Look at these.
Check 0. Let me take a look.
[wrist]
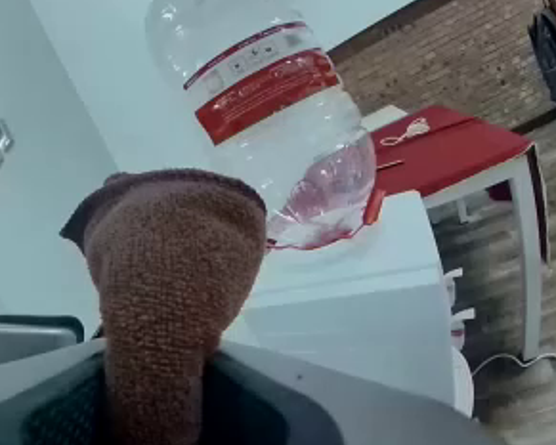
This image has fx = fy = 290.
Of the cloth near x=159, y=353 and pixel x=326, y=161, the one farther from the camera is pixel x=326, y=161.
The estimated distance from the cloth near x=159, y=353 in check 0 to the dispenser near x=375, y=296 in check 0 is three hundred thirty-four millimetres.
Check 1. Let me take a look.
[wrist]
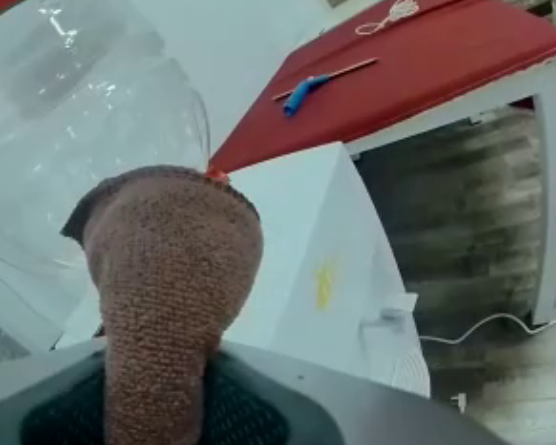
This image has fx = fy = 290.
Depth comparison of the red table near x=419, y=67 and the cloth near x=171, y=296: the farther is the red table.
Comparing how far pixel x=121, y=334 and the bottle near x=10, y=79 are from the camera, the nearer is pixel x=121, y=334.
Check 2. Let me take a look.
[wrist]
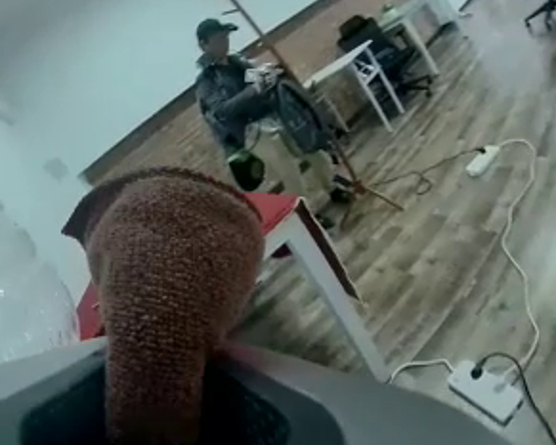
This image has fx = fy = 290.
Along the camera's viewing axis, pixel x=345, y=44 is two thousand nine hundred fifty-four millimetres out.
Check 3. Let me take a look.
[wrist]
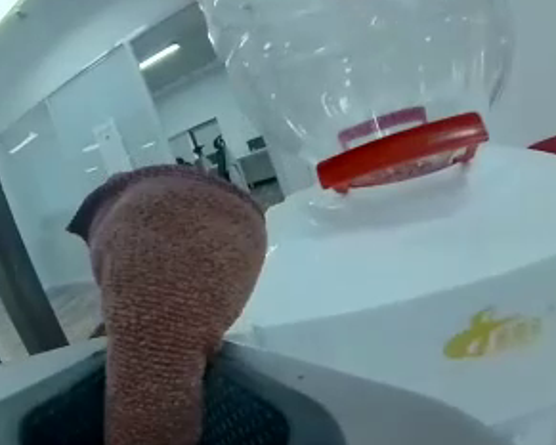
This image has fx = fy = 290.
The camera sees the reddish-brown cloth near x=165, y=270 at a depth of seventy-two millimetres.
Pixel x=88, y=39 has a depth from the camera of two thousand one hundred twenty millimetres.
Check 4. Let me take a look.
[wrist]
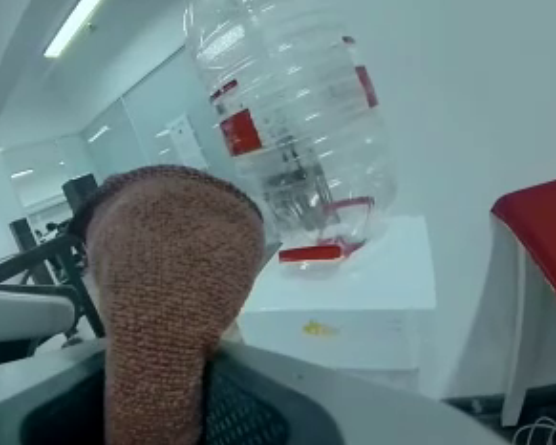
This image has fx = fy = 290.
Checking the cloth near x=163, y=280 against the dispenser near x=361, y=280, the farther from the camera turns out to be the dispenser.
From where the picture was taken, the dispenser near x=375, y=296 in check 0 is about three hundred sixty-three millimetres away.
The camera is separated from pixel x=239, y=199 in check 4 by ninety-five millimetres.
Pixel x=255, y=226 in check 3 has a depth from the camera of ninety-six millimetres.
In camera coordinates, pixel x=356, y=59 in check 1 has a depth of seven hundred fifty-three millimetres.
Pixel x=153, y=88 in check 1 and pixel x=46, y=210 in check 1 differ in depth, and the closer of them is pixel x=46, y=210 in check 1.
